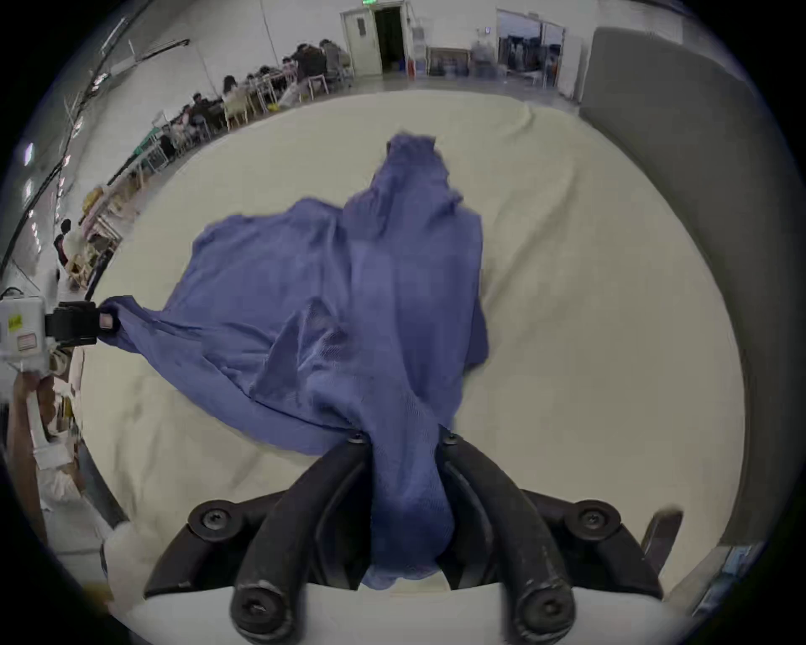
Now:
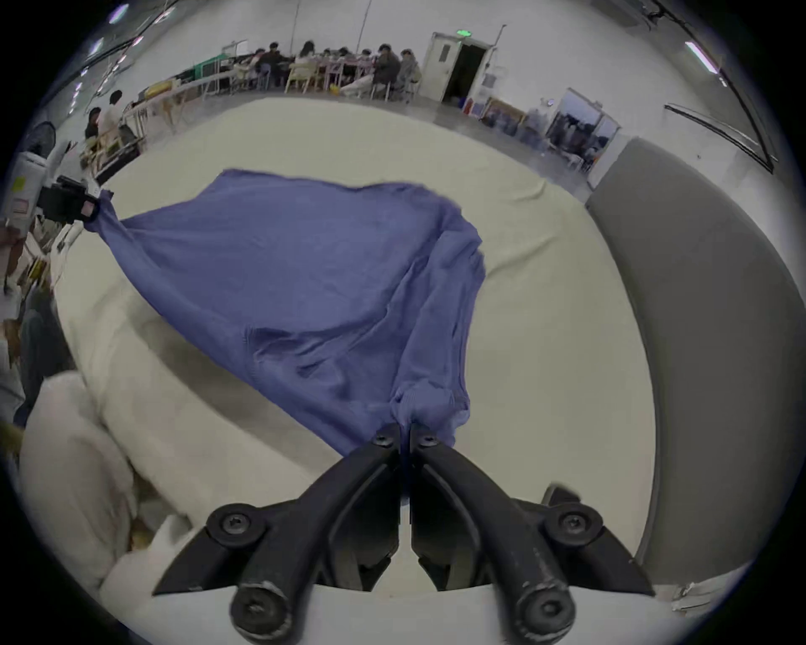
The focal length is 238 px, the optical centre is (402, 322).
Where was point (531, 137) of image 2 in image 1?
[485, 70]
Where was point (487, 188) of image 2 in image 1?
[473, 131]
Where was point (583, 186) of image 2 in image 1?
[557, 99]
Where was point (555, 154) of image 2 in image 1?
[516, 78]
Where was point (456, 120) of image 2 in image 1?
[405, 81]
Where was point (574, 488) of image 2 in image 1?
[678, 502]
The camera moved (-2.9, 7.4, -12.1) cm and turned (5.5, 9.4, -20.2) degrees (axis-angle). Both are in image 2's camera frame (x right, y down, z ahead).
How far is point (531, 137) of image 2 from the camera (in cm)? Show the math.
In image 1: (485, 70)
Lens distortion: too large to triangulate
Depth ≈ 383.6 cm
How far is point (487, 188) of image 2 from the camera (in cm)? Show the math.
In image 1: (473, 131)
Lens distortion: too large to triangulate
Depth ≈ 56.4 cm
